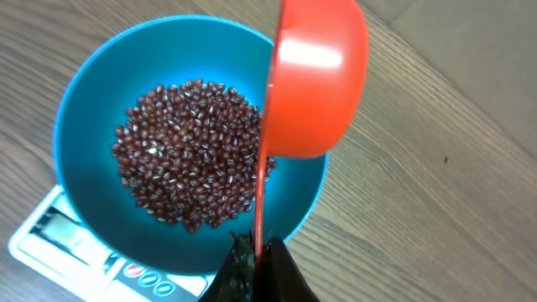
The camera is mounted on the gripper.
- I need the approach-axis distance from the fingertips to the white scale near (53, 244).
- ~8.9 cm.
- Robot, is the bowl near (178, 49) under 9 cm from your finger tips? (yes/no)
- No.
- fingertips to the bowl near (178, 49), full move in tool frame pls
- 6.6 cm to the left, 5.5 cm up, 14.3 cm forward.
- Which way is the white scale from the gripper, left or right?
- Left.
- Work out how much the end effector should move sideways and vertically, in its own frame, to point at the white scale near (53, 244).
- 16.8 cm to the left, 8.5 cm down.
